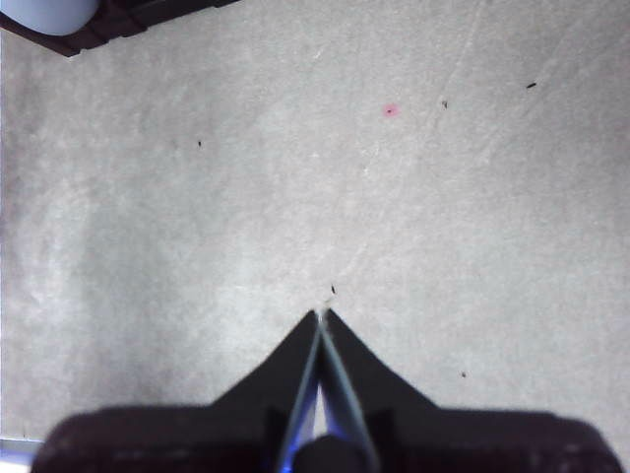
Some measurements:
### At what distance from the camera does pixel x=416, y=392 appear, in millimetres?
Roughly 86 mm.

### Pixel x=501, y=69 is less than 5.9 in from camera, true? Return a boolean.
False

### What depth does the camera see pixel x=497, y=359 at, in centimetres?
The camera is 28.5 cm from pixel x=497, y=359.

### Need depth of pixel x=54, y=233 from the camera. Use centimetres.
It's roughly 42.3 cm from the lens.

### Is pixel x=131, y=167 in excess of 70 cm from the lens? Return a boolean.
False

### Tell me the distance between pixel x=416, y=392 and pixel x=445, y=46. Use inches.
roughly 10.9 in

